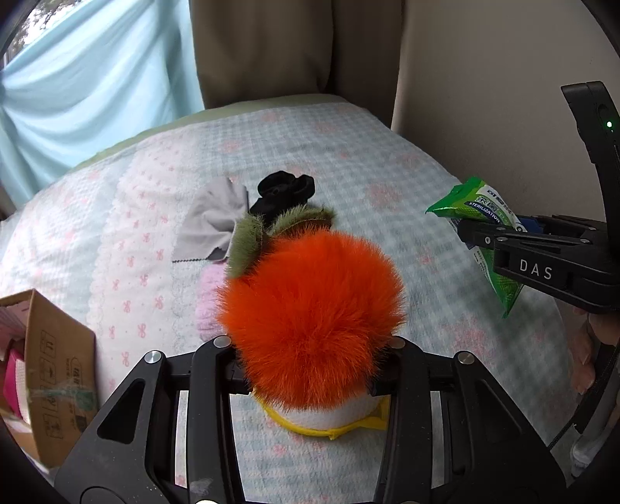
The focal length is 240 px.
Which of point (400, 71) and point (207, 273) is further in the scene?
point (400, 71)

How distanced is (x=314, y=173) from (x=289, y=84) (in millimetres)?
413

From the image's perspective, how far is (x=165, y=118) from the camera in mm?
679

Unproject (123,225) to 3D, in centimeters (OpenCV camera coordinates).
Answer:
(-27.6, -1.9, 26.9)

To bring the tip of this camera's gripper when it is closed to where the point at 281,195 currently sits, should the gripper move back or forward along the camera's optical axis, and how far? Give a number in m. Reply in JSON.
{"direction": "forward", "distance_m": 0.101}

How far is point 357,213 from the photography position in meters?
0.27

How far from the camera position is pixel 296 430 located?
0.406 feet

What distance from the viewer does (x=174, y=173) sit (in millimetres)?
333

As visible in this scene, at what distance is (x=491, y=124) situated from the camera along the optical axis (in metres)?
0.33

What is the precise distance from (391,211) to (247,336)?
0.775 ft

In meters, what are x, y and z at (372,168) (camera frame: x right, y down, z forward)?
(0.086, -0.098, 0.320)

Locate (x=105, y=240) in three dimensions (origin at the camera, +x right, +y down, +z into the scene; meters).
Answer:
(-0.299, 0.003, 0.252)

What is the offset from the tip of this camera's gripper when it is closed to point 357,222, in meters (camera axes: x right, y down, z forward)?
(0.050, -0.051, 0.126)

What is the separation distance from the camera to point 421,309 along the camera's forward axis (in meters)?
0.19

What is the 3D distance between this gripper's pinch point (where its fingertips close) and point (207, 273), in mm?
104

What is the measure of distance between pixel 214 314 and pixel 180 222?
16.1 cm

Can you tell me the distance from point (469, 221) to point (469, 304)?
92 millimetres

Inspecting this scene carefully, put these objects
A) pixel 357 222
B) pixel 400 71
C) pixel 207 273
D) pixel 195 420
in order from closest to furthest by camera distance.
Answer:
pixel 195 420, pixel 207 273, pixel 357 222, pixel 400 71

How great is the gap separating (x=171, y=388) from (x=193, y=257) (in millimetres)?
193

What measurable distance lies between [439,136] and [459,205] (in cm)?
44.9

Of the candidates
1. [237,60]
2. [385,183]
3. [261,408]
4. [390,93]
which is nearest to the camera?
[261,408]

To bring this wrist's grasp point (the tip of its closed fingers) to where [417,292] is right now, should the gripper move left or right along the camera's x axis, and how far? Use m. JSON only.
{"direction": "right", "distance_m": 0.098}

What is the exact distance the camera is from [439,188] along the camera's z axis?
0.948 feet

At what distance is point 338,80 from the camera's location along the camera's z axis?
1.852 ft

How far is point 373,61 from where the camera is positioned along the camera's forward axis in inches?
20.03

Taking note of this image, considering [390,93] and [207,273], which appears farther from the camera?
[390,93]

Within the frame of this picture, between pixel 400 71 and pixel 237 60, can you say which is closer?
pixel 237 60
